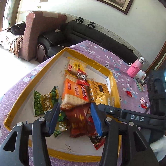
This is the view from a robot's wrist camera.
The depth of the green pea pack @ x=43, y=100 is 131 mm.
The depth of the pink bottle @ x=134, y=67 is 502 mm.
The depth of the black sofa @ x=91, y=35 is 1338 mm.
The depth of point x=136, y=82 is 532 mm.
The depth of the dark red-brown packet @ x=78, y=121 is 134 mm.
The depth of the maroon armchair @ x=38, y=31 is 912 mm.
